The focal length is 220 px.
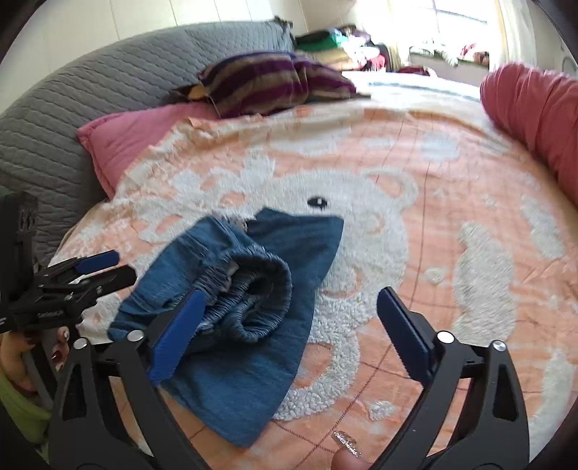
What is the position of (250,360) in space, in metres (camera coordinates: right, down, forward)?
(-0.030, 0.100, 0.150)

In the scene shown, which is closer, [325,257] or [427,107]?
[325,257]

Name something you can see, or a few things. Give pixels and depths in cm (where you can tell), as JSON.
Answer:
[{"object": "grey quilted headboard", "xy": [90, 98]}, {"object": "pants", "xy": [246, 307], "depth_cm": 16.2}, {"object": "pink pillow", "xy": [134, 134], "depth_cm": 51.7}]

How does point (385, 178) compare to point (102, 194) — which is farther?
point (102, 194)

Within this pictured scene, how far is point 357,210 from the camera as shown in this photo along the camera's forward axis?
28.0 cm

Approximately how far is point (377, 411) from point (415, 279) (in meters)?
0.13

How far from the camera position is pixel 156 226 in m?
0.36

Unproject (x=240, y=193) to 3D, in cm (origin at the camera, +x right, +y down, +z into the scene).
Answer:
(-8.2, -6.4, 37.2)

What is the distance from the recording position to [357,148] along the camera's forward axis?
0.40m

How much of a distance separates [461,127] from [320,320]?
1.955 ft

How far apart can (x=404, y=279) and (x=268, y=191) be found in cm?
24.3

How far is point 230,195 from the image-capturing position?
0.38 m

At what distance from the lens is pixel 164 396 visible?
13.9cm

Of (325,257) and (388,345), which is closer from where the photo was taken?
(388,345)

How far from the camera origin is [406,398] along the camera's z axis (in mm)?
112

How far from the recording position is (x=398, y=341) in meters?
0.08

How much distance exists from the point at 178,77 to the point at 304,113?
639 mm

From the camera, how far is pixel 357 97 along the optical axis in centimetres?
69.1
